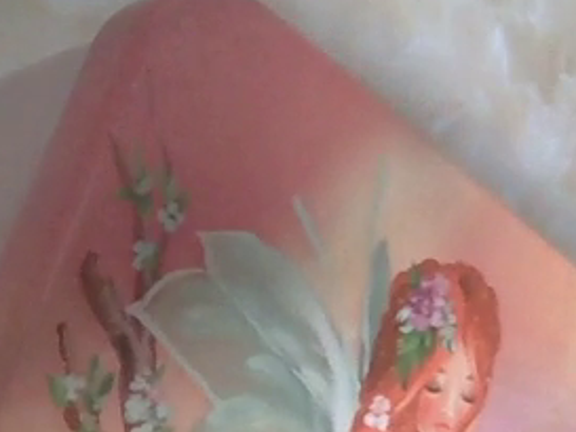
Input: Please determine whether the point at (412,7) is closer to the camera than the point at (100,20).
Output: No
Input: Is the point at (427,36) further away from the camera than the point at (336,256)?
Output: Yes
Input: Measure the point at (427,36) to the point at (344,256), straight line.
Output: Estimated: 163 mm.
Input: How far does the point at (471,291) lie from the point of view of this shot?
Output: That's 147 mm.
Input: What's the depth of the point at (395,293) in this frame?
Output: It's roughly 134 mm from the lens.
